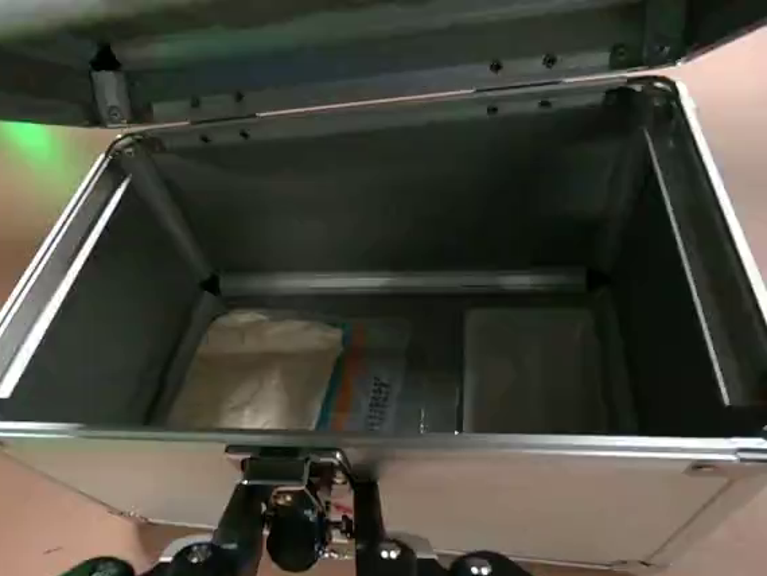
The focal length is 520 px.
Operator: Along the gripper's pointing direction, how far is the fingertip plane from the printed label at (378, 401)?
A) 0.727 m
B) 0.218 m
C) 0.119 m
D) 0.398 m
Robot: C
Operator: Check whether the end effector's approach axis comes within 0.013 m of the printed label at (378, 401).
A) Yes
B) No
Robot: B
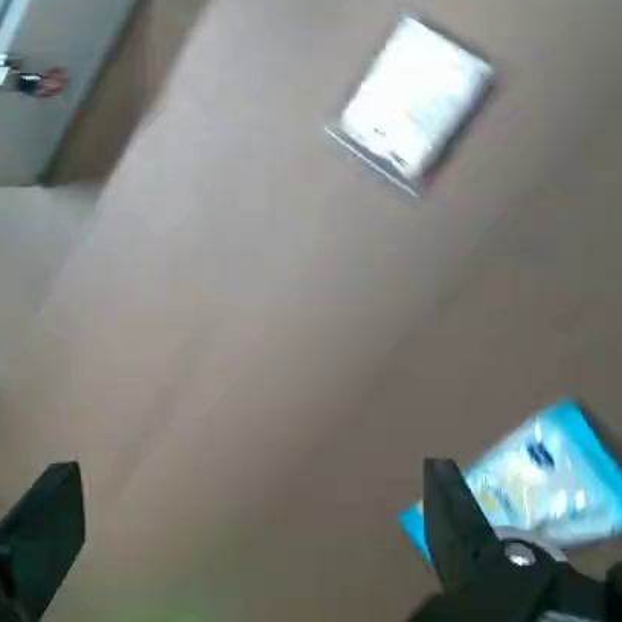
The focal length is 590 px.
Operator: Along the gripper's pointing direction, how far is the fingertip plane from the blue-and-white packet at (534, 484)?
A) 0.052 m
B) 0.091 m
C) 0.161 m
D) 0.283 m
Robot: D
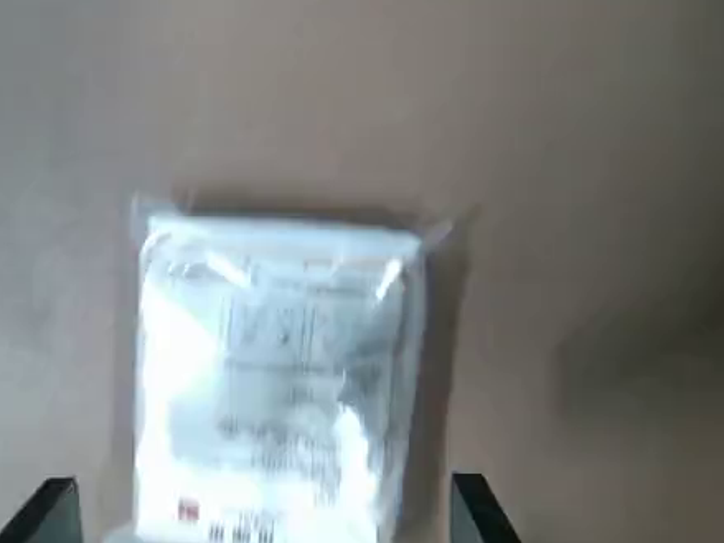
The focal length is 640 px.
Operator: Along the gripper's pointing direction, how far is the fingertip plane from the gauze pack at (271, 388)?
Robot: 0.017 m.
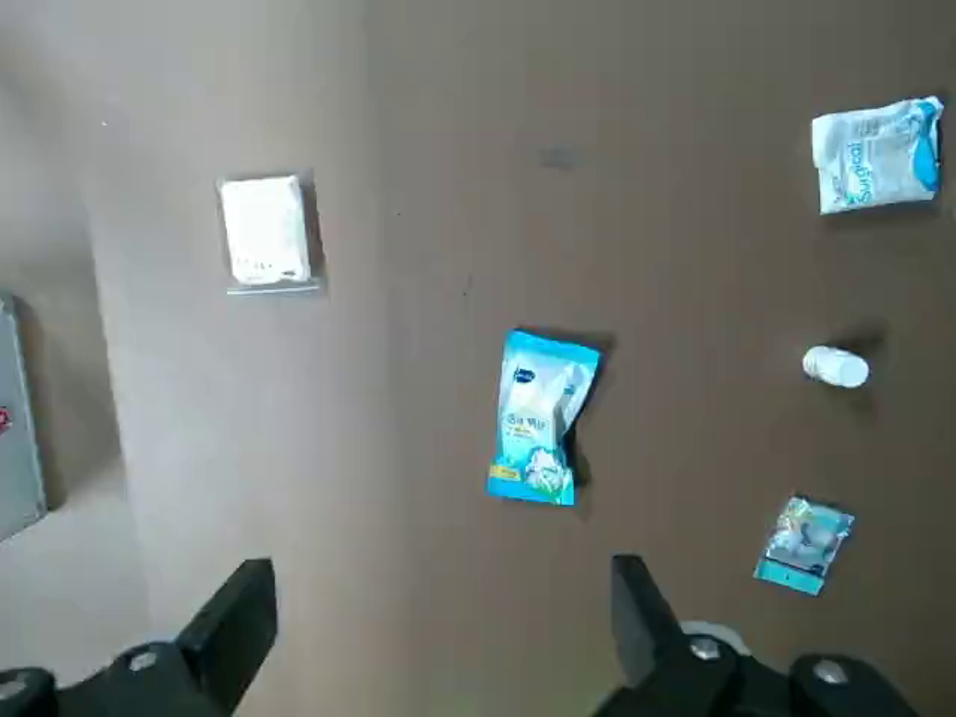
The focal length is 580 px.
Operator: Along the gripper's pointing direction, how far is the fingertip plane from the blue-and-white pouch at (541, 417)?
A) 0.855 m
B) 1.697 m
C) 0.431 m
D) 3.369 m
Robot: C
